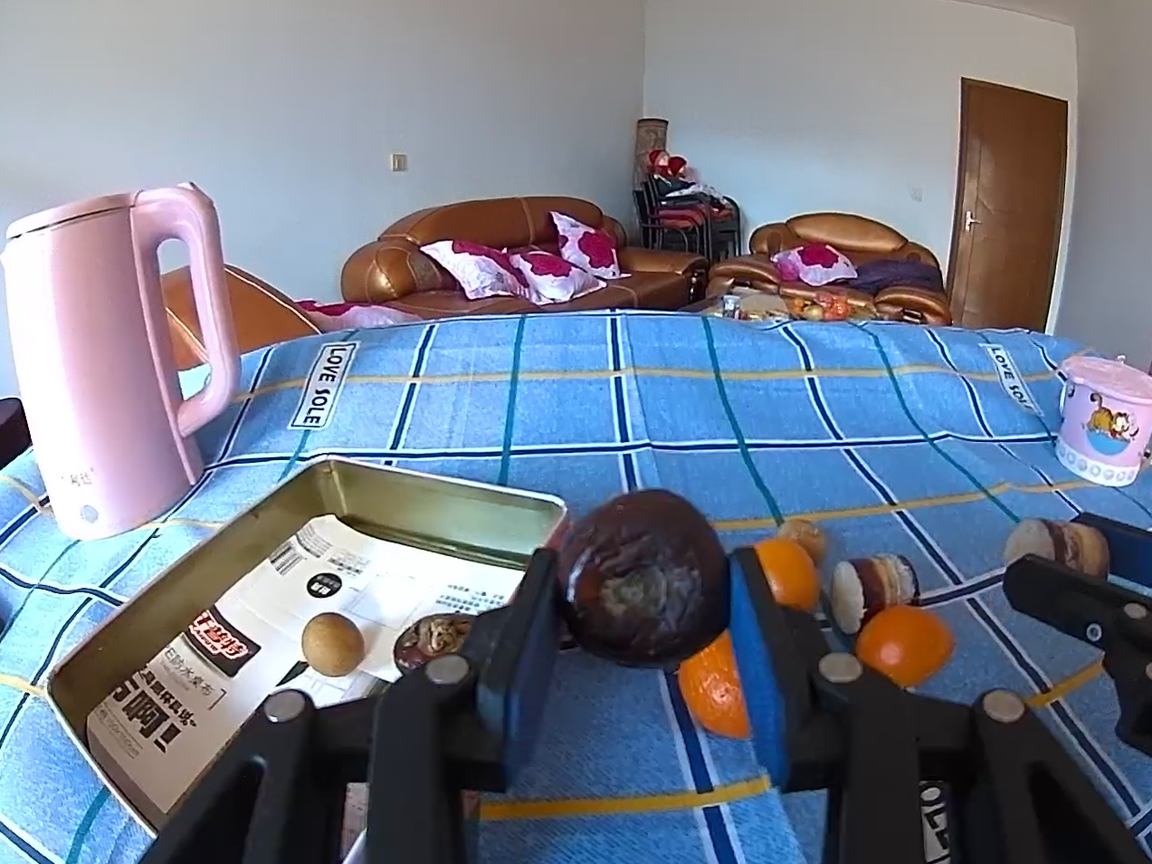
Poking the oranges so it moves away from the image's vertical centre line: left or right side?
(a) left
(b) right
Answer: (a)
If the robot exchanged the positions of the dark wrinkled passion fruit near (642,580) and the oranges, would the dark wrinkled passion fruit near (642,580) appear on the left or right of the oranges?
(a) right
(b) left
Answer: (a)
Which way, right or left in the image, would the dark wrinkled passion fruit near (642,580) be shoved if the small round brown fruit near (332,645) were pushed straight into it?
(a) left
(b) right
Answer: (b)
